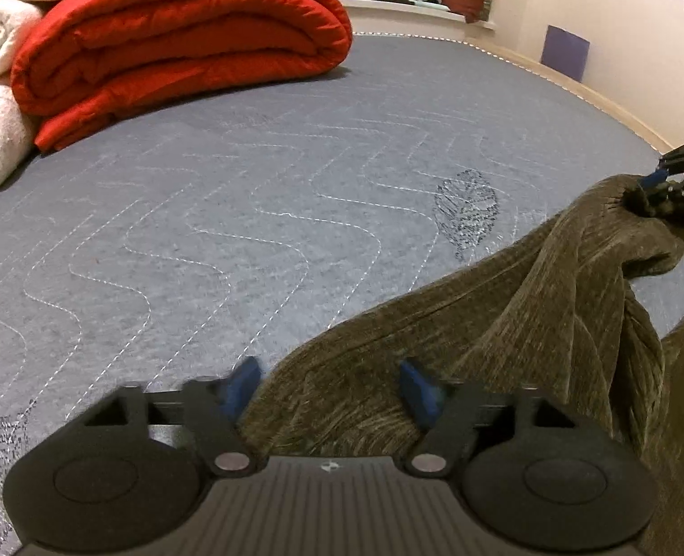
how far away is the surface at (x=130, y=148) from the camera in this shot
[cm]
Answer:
about 34.1 centimeters
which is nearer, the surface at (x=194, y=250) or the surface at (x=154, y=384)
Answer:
the surface at (x=154, y=384)
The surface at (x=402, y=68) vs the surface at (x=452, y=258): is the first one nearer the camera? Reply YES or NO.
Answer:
NO
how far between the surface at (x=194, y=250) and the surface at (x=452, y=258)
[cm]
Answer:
about 18.4 centimeters
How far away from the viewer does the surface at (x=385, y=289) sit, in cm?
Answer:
about 20.7 centimeters
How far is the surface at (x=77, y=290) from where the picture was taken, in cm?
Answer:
about 19.0 centimeters
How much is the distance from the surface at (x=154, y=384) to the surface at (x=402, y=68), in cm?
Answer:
about 73.3 centimeters
